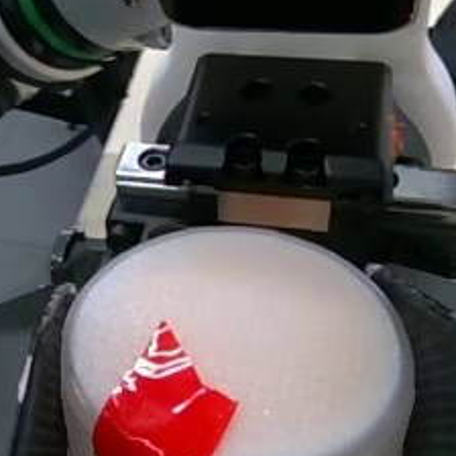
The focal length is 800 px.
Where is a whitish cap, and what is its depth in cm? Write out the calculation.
Position in the image: (229, 373)
Opposite edges: (64, 393), (412, 393)
Apparent size = 412 - 64 = 348 px
Actual size ≈ 3.4 cm
Distance = focal length * actual size / apparent size = 800 * 3.4 / 348 = 7.8 cm
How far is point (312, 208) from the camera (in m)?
0.127
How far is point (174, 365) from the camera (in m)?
0.082
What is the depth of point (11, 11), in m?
0.290
